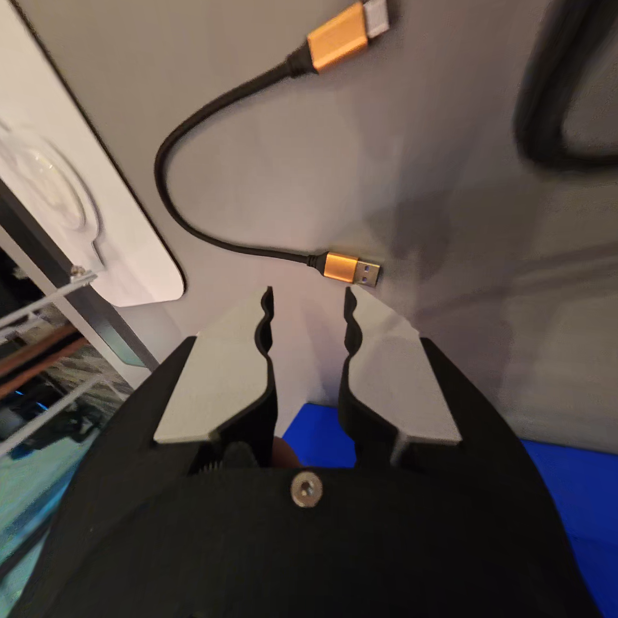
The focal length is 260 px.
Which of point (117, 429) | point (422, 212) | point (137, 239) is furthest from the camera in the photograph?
point (137, 239)

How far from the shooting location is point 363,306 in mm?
108

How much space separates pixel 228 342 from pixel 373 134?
0.103 m

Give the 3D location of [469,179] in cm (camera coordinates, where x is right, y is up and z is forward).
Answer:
(6.4, 5.2, 10.4)

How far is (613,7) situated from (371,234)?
91 millimetres

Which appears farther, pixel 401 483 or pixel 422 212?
pixel 422 212

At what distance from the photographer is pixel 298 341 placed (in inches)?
8.14

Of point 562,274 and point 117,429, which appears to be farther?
point 562,274

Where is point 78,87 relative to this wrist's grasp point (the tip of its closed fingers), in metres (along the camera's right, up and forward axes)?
(-0.140, 0.124, 0.014)

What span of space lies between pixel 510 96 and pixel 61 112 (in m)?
0.249

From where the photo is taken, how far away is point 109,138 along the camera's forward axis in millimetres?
170

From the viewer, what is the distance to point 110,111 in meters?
0.157

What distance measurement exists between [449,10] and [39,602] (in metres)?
0.169

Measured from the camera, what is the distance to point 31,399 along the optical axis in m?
4.176

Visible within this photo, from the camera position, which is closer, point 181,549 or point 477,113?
point 181,549

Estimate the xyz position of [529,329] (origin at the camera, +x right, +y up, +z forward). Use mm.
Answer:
(107, -10, 126)

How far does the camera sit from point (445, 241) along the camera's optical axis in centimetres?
12.0

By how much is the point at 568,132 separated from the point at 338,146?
3.16 inches

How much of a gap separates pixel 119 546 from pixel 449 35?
0.155m

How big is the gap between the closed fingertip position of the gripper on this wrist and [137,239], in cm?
16.5

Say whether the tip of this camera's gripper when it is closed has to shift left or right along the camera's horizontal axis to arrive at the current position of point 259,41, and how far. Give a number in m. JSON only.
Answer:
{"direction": "left", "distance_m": 0.021}

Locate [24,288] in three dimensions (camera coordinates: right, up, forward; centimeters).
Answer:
(-139.9, 10.2, 127.6)

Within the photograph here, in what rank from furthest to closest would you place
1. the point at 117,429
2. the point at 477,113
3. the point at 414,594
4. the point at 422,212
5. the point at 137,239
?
1. the point at 137,239
2. the point at 422,212
3. the point at 477,113
4. the point at 117,429
5. the point at 414,594

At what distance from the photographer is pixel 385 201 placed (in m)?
0.121

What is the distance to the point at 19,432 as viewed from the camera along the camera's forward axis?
108.15 inches

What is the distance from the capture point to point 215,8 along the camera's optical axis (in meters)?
0.107

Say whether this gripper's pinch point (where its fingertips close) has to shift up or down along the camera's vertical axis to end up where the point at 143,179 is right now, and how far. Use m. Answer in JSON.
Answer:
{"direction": "up", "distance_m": 0.079}
